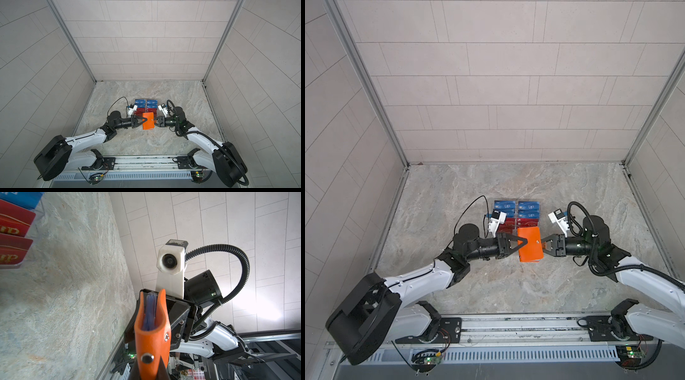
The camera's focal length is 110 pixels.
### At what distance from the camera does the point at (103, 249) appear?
16.9 in

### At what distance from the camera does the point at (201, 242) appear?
25.2 in

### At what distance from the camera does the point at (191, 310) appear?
7.0 in

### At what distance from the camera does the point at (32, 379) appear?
6.3 in

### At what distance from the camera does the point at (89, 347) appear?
10.9 in

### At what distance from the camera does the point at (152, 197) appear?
24.6 in

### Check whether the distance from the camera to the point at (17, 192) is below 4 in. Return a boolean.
False

